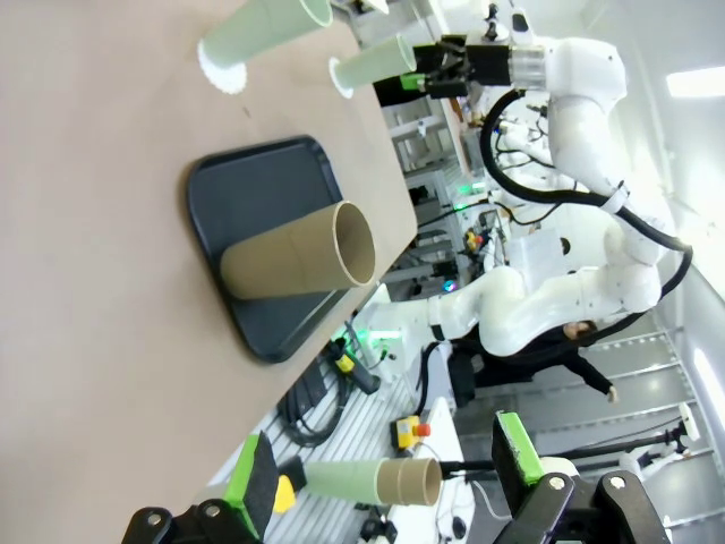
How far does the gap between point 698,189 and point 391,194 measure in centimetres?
320.0

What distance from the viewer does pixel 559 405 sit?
3441 mm

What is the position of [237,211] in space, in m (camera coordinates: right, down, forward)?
(-0.155, -0.099, 0.454)

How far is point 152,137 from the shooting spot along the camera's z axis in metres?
0.350

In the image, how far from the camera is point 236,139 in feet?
1.538

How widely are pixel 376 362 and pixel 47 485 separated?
2.755 ft

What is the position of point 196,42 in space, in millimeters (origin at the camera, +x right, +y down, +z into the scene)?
(-212, -310, 403)

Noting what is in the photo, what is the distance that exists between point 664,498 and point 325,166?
3397 mm

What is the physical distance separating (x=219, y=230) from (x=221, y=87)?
191 millimetres

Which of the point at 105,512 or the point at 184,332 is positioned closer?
the point at 105,512

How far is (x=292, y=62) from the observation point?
0.599 meters

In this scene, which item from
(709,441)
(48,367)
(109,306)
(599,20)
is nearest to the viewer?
(48,367)

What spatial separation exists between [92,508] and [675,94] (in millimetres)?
3977

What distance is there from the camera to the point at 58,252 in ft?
0.845

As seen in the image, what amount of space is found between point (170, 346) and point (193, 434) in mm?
90

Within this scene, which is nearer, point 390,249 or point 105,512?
point 105,512

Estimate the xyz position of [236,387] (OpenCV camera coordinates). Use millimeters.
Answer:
(-146, 99, 422)

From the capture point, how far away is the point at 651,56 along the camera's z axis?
2.595 meters

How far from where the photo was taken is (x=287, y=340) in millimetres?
510

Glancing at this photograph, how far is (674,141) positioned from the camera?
2.726 m

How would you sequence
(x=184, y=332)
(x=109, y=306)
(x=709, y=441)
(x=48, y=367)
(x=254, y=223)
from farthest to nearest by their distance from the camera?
1. (x=709, y=441)
2. (x=254, y=223)
3. (x=184, y=332)
4. (x=109, y=306)
5. (x=48, y=367)

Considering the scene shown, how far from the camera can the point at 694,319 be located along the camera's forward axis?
2.955 metres

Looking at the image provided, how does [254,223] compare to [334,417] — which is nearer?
[254,223]
